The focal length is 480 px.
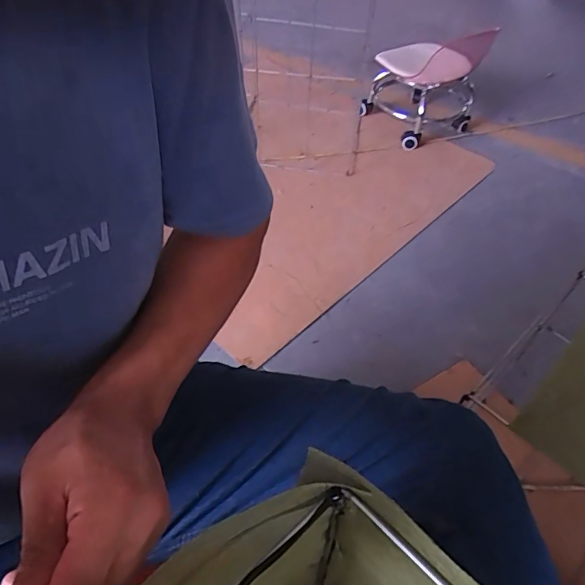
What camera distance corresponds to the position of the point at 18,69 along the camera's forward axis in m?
0.193

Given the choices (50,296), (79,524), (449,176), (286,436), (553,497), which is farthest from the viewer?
(449,176)

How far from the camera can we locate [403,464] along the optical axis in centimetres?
42.3

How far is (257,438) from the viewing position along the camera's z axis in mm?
469

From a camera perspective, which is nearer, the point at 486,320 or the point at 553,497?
the point at 553,497

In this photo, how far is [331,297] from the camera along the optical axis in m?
1.161

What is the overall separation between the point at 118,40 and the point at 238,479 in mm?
369

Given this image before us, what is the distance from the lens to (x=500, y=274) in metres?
1.170

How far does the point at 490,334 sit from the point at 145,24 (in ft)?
3.182

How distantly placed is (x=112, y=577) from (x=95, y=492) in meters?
0.040

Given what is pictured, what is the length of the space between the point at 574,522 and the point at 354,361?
468mm

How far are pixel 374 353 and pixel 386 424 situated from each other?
0.618 metres

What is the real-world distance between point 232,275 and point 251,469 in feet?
0.613

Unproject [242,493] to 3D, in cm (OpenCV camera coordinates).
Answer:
(-4.6, 18.8, 44.7)

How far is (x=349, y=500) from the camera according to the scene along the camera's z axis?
0.288m

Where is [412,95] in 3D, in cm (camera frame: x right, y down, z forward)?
(44.3, -72.8, 176.1)

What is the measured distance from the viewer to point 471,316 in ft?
3.581

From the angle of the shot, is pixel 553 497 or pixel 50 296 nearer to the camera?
pixel 50 296

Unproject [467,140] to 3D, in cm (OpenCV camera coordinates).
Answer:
(59.7, -51.9, 163.1)

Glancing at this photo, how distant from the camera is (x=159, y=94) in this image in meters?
0.256

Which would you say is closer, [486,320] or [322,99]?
[486,320]

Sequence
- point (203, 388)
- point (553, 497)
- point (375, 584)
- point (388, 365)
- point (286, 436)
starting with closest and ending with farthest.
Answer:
point (375, 584) < point (286, 436) < point (203, 388) < point (553, 497) < point (388, 365)

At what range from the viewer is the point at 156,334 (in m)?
0.335
